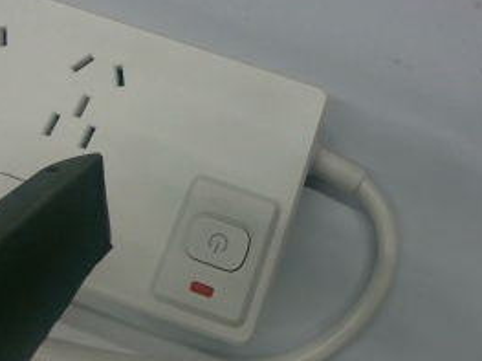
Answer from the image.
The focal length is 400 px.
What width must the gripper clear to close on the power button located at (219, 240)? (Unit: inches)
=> 0.5 inches.
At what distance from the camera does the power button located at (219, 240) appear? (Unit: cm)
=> 11.8 centimeters.
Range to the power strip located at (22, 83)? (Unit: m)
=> 0.132 meters.
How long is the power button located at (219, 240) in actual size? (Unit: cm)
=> 1.8 centimeters.
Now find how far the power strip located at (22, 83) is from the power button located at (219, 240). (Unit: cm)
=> 8.4 centimeters.
